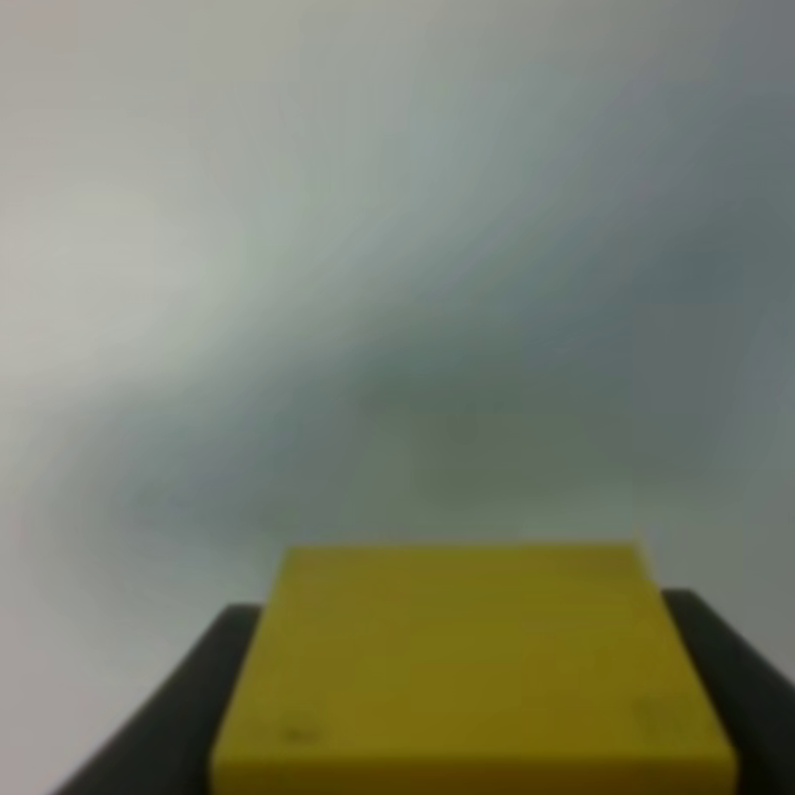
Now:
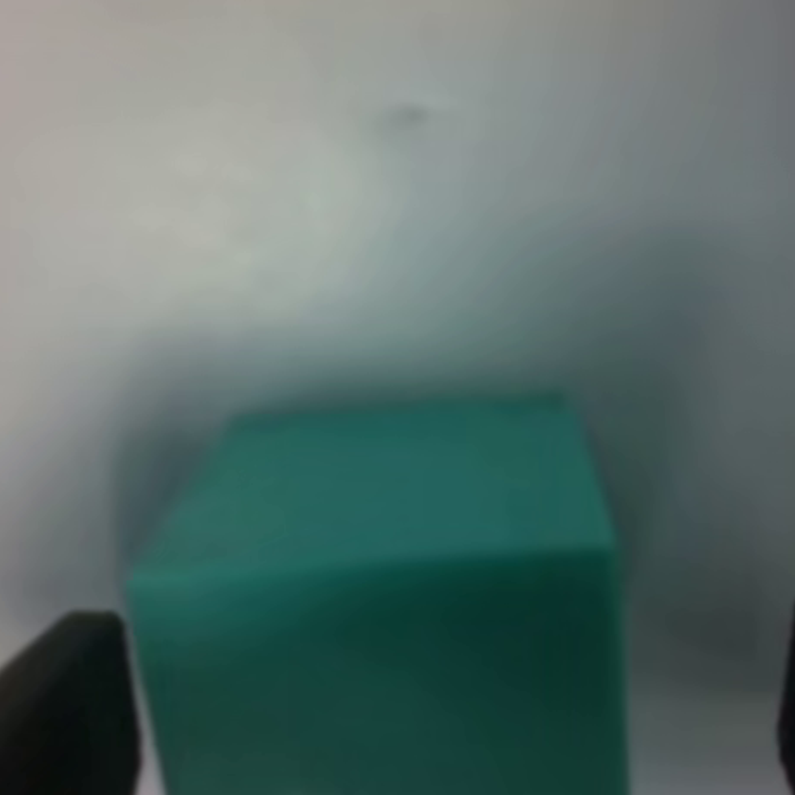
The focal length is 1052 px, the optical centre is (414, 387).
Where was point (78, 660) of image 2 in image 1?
on the gripper
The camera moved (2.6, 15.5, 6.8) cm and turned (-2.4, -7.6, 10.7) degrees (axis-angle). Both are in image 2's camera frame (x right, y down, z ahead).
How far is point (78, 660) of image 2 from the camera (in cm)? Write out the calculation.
Match in image 1: it moves with the camera, so can't triangulate
Depth ~ 10.4 cm
